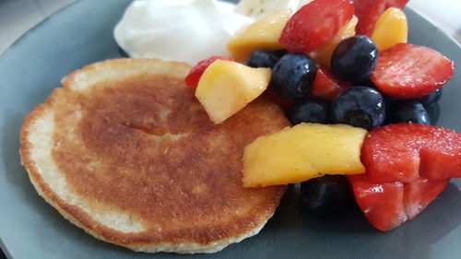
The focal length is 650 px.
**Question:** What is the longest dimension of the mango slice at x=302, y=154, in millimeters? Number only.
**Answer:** 38

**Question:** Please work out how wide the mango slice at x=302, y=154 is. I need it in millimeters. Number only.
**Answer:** 17

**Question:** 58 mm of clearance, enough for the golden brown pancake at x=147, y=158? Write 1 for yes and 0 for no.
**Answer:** 0

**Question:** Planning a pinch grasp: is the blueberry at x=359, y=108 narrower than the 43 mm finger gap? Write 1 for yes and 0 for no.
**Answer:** 1

